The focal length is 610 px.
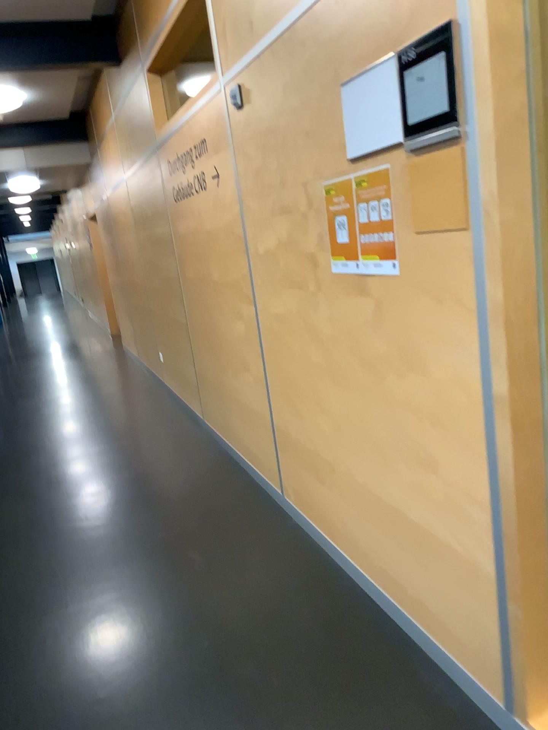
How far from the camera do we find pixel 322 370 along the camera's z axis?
2.32 metres

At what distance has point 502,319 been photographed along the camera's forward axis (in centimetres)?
135

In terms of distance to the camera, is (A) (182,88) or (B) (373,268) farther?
(A) (182,88)

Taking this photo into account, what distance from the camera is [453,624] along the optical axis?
179 centimetres

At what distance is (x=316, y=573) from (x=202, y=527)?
757 mm

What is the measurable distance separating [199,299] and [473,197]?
2738 mm

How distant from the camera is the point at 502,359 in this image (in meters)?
1.37

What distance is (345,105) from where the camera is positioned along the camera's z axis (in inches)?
68.9

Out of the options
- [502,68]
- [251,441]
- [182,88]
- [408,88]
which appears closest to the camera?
[502,68]

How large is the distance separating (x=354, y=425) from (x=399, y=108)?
1.08 meters

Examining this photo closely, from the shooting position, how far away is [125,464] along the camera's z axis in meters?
4.10

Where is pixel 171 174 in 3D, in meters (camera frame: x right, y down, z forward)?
(-0.63, -1.14, 3.78)

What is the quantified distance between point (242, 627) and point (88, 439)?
9.39 ft

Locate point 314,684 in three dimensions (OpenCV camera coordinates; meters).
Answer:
(0.13, 1.03, 1.90)

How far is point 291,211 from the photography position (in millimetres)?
2275

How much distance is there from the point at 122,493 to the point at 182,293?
1504 mm

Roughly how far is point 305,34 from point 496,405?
1303mm

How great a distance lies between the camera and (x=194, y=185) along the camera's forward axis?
344 centimetres

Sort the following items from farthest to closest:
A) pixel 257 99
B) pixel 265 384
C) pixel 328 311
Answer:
pixel 265 384 → pixel 257 99 → pixel 328 311

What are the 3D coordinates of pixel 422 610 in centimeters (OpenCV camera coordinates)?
(48, 82, 196)

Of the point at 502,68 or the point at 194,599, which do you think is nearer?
the point at 502,68

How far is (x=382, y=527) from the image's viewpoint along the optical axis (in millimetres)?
2105

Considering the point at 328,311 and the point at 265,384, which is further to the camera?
the point at 265,384
